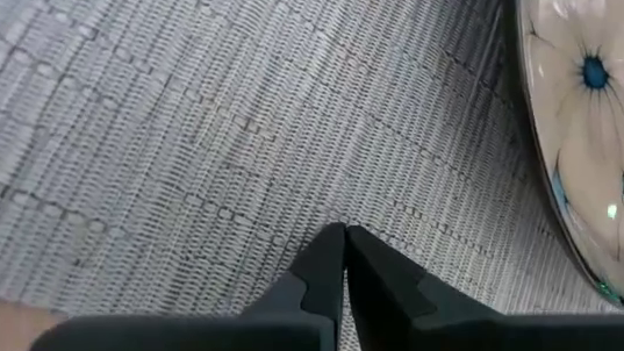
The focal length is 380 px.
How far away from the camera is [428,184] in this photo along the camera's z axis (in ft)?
0.394

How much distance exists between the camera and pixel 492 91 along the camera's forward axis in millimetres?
133

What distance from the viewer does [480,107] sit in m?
0.130

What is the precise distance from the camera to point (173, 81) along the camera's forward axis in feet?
0.294

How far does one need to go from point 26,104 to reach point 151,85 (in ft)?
0.082

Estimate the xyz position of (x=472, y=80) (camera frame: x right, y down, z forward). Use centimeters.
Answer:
(5.5, -3.2, 12.8)

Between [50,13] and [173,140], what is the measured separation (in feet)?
0.118

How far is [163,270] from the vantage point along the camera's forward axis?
0.293 feet

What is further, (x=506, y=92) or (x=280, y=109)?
(x=506, y=92)

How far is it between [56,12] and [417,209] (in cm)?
10.6

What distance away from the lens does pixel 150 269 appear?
0.088 m

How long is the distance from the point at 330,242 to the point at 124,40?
2.62 inches

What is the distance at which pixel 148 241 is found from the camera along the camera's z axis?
0.088 m

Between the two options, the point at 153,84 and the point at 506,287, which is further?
the point at 506,287

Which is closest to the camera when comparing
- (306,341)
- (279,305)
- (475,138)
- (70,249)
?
(306,341)

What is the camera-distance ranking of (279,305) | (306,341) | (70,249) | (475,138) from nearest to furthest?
1. (306,341)
2. (279,305)
3. (70,249)
4. (475,138)

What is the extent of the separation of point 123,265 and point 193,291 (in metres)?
0.017

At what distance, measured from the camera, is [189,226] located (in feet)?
0.299

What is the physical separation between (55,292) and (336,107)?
8.1cm

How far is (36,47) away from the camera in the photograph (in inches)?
3.11

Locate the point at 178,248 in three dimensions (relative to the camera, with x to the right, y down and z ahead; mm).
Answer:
(-32, 17, 90)

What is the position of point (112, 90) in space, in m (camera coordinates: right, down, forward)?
(-0.045, -0.019, 0.084)
